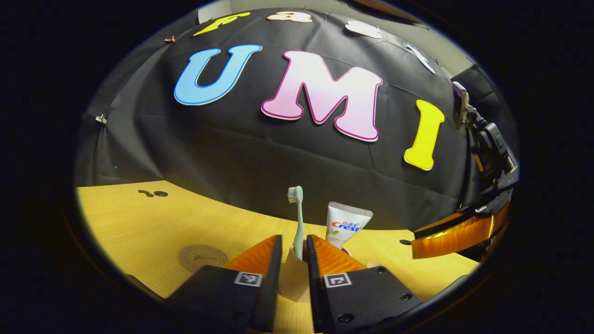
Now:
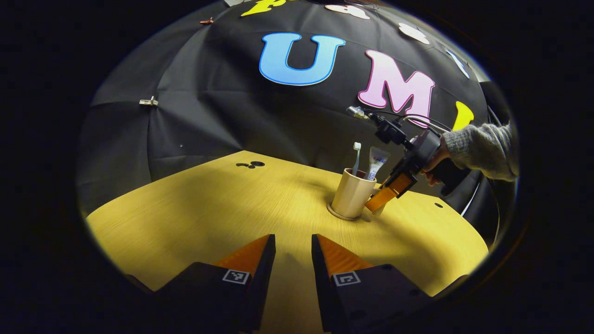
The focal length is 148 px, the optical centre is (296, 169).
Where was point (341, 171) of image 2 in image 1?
[256, 210]
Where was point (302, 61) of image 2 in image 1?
[211, 76]
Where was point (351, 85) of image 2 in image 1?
[256, 95]
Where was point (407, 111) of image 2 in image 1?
[338, 120]
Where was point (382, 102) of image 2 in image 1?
[297, 111]
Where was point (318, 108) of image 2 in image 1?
[217, 129]
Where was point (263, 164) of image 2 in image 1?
[167, 195]
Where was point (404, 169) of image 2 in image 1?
moved
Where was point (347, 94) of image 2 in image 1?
[250, 108]
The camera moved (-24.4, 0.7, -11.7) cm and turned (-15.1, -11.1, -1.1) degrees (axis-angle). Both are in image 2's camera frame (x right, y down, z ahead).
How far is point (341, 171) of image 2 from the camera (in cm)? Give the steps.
Match in image 1: (256, 210)
Lens distortion: too large to triangulate
Depth ≈ 62.4 cm
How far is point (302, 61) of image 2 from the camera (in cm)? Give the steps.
Match in image 1: (211, 76)
Lens distortion: too large to triangulate
Depth ≈ 40.6 cm
